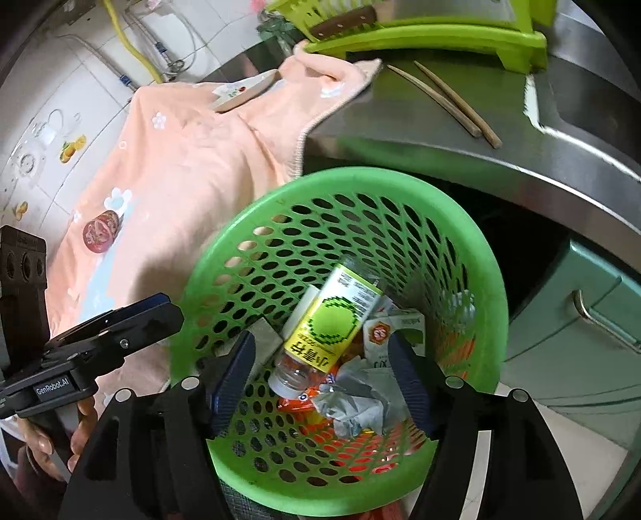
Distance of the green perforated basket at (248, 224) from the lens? Approximately 243 mm.
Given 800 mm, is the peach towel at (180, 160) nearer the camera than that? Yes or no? Yes.
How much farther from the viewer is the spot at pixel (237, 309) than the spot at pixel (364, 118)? Approximately 73 mm.
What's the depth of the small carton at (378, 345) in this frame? Approximately 233 mm.
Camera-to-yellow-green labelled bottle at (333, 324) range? Approximately 231 mm.
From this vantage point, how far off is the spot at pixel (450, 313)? Approximately 190 mm.
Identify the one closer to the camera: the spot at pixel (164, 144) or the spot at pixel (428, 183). The spot at pixel (428, 183).
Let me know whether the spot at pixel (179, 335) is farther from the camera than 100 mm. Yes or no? Yes.
